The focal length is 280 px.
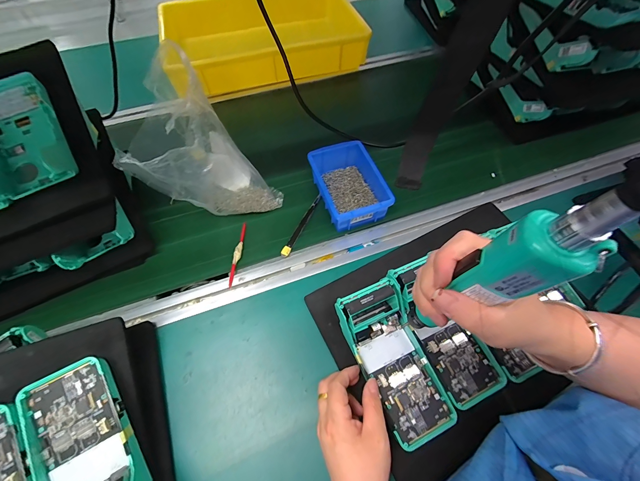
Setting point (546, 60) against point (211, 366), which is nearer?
point (211, 366)

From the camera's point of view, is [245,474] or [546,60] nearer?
[245,474]

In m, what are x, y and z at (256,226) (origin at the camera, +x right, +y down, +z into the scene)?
(-0.106, -0.024, 0.460)

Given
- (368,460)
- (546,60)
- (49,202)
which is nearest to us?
(368,460)

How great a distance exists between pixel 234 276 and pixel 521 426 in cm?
36.7

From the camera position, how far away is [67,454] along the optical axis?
271 millimetres

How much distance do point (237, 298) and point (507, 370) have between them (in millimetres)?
353

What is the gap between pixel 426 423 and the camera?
1.011 feet

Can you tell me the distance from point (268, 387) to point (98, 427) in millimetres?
172

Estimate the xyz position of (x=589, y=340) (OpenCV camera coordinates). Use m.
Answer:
(0.210, 0.078, 0.217)

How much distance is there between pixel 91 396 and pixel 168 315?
0.119 metres

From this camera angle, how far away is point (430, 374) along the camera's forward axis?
1.076 ft

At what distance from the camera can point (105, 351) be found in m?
0.312

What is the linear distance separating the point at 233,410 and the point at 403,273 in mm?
266

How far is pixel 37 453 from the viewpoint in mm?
264

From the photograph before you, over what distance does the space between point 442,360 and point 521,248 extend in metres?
0.253

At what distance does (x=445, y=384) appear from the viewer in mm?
325

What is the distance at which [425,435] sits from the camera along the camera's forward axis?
0.303m

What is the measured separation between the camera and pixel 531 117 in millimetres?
520

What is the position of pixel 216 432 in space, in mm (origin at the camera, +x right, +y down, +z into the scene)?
(-122, 227, 327)

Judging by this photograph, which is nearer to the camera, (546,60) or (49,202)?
(49,202)

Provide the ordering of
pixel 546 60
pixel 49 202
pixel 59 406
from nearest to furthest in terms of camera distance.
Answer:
1. pixel 59 406
2. pixel 49 202
3. pixel 546 60

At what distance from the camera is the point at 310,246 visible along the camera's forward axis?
44.2 cm
